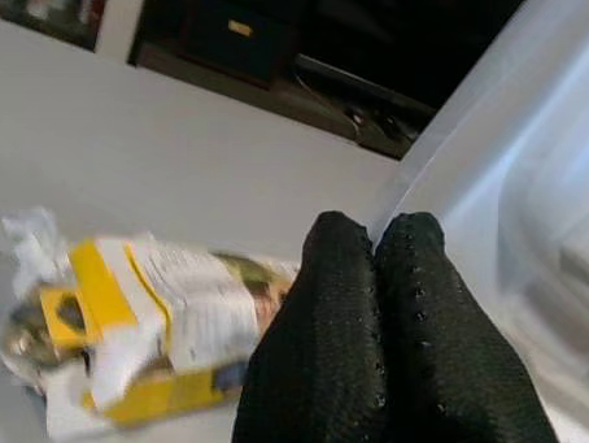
Depth reading at pixel (x=341, y=217)?
a: 0.241 m b: 0.056 m c: 0.148 m d: 0.091 m
-> d: 0.091 m
Next: depth of pixel (x=184, y=426) minus depth of pixel (x=544, y=130).
a: 0.167 m b: 0.084 m c: 0.332 m d: 0.660 m
-> a: 0.167 m
Compared with pixel (x=62, y=354), is pixel (x=226, y=274) closer to the camera?
a: No b: Yes
-> a: No
